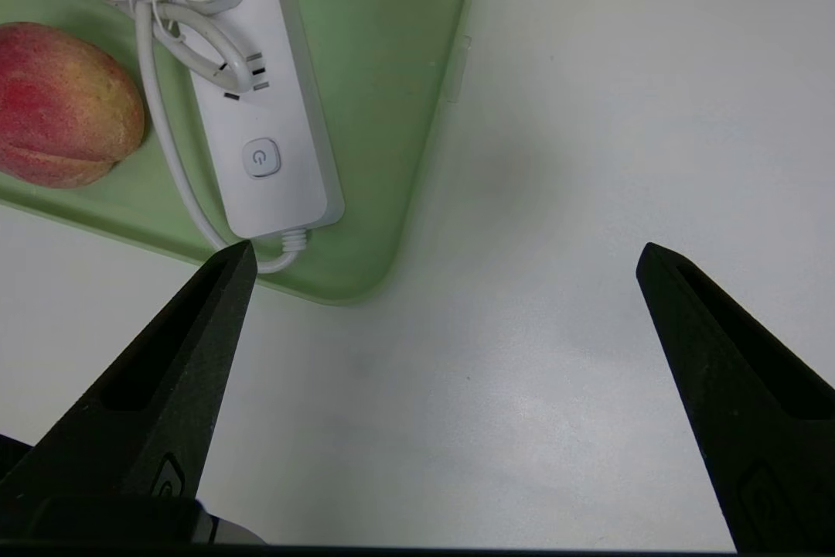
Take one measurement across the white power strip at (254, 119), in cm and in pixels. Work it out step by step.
Real size ≈ 5.3 cm
Edge pixels: (205, 131), (320, 104)
Size in pixels = sqrt((320 - 205)^2 + (131 - 104)^2) = 118 px
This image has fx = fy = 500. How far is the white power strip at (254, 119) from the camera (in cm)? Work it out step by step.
Depth = focal length * real size / size in pixels = 500 * 5.3 / 118 = 22.5 cm
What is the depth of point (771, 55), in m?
0.21
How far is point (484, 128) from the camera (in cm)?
23.7
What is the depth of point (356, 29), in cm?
24.0
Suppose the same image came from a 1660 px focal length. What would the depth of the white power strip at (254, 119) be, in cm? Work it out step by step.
Depth = focal length * real size / size in pixels = 1660 * 5.3 / 118 = 74.6 cm
